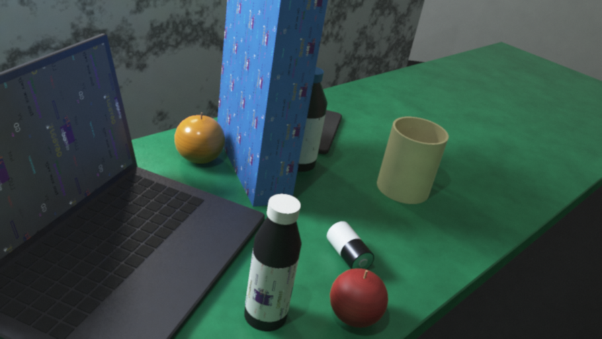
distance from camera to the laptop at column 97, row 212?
67.0 centimeters
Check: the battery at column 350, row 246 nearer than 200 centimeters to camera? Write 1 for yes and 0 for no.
1
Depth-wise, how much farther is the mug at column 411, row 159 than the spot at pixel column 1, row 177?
21.6 centimeters
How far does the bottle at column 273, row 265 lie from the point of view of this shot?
52.2 centimeters
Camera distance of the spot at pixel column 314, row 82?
77.9 centimeters
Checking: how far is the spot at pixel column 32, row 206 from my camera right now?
60.3 centimeters
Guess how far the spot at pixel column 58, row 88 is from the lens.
61.9 centimeters
